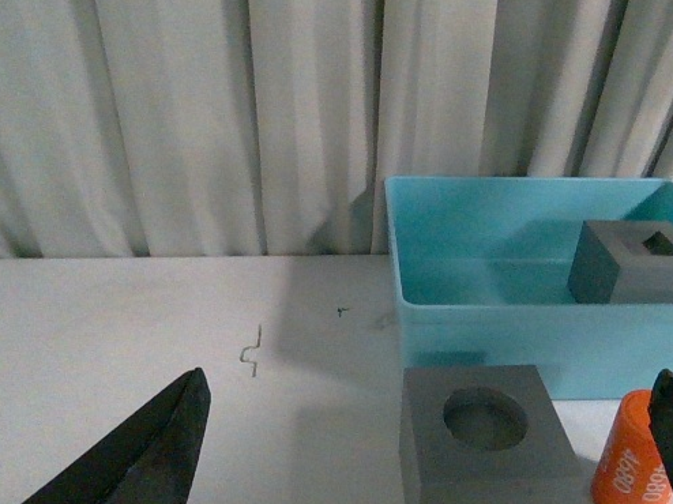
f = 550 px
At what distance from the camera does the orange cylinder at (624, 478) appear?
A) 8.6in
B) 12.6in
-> B
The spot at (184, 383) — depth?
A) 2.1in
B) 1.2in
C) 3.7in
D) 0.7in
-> C
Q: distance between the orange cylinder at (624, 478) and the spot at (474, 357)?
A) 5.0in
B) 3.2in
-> A
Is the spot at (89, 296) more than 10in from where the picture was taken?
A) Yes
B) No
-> A
